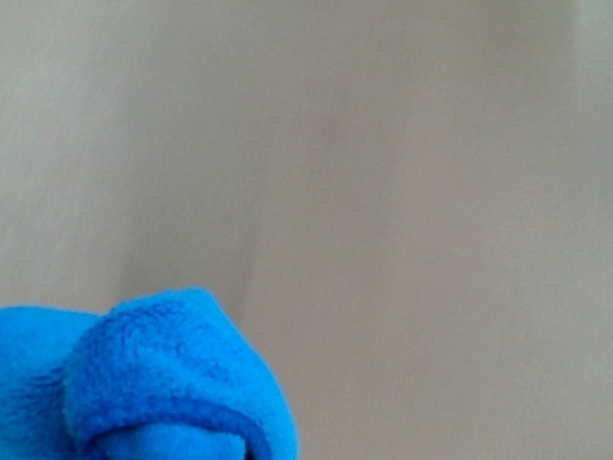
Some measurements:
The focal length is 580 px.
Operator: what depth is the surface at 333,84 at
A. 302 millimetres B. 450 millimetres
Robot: B
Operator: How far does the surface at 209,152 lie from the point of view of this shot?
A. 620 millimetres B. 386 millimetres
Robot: B
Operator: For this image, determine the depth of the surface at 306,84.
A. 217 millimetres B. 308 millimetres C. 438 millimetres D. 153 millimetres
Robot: C
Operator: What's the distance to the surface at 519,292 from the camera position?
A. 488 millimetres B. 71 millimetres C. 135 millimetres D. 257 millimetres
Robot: A
